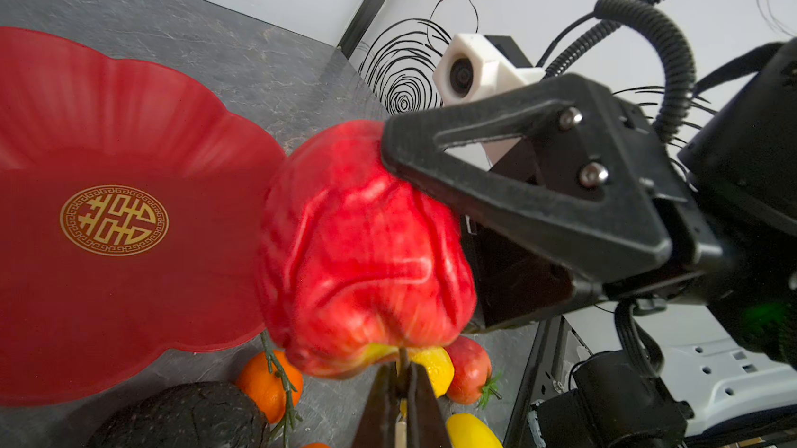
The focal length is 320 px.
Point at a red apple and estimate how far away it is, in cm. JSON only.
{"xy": [364, 252], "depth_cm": 8.0}
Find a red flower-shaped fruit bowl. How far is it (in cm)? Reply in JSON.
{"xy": [98, 301], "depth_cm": 19.7}
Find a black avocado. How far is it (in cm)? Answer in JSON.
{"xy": [182, 429], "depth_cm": 14.9}
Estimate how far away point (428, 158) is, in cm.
8.7
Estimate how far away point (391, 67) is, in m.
0.780
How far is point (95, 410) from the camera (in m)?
0.171
